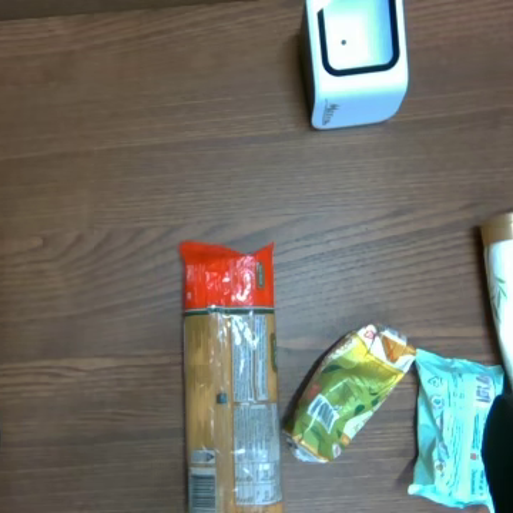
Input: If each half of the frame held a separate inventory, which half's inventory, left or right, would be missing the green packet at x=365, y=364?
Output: left
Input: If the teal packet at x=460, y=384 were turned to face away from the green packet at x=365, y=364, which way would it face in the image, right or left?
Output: right
